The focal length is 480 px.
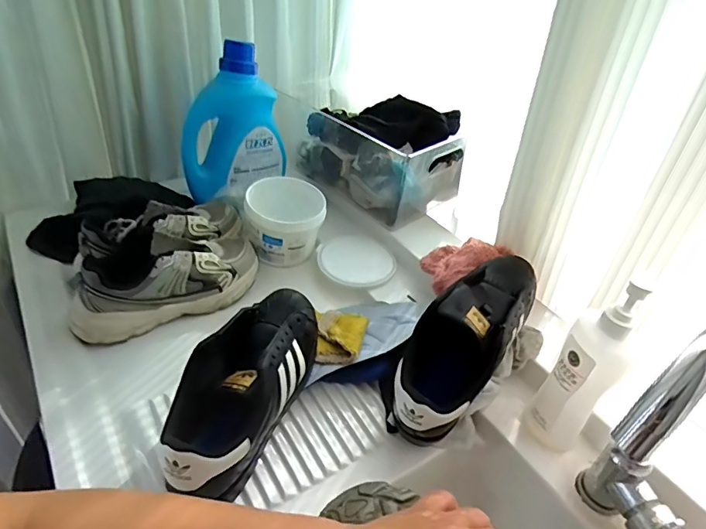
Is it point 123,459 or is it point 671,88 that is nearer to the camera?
point 671,88

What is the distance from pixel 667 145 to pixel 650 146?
16mm

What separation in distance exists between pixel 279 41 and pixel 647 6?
0.620m

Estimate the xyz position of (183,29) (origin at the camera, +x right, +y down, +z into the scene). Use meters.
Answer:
(-0.266, -0.369, 0.745)

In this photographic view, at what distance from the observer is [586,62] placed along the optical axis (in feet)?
1.673

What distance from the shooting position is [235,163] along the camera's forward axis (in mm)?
771

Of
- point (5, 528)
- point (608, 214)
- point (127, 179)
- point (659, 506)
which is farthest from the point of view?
point (127, 179)

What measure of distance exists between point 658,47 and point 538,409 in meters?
0.383

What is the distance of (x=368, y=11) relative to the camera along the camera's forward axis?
2.914 feet

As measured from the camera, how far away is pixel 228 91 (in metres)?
0.757

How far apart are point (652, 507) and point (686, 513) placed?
0.248ft

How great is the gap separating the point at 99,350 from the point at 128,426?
12.9 centimetres

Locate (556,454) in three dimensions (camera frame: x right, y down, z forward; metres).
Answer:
(0.231, 0.216, 0.540)

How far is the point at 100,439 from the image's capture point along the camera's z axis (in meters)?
0.499

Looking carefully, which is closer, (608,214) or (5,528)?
(5,528)

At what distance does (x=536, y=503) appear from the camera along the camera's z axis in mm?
524

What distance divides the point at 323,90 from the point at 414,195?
391 mm

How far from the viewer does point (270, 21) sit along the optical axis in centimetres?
84.1

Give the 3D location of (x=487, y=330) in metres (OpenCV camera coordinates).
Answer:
(0.147, 0.073, 0.522)

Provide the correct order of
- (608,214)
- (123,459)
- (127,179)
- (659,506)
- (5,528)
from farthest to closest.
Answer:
1. (127,179)
2. (608,214)
3. (123,459)
4. (659,506)
5. (5,528)

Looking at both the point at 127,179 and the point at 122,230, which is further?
the point at 127,179

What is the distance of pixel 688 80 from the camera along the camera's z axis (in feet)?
1.418

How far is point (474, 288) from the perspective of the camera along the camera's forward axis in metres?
0.569
